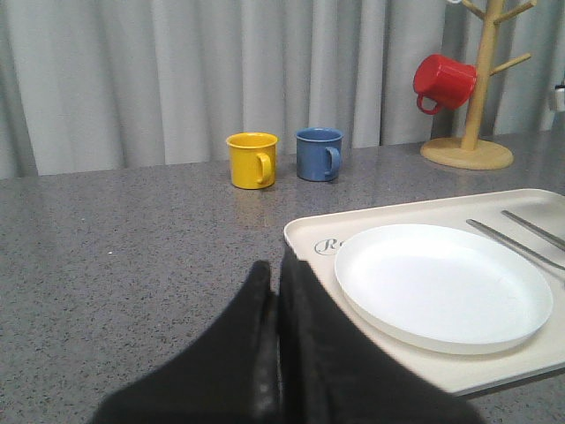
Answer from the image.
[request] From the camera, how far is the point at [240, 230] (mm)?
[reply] 524 millimetres.
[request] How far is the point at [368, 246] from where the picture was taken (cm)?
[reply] 46.1 centimetres.
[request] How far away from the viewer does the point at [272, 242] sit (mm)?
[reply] 496 millimetres.
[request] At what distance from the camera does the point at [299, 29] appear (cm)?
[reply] 74.7 centimetres.
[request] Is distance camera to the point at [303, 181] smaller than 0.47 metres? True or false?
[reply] False.
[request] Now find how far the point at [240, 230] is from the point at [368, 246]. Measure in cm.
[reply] 15.6 centimetres.
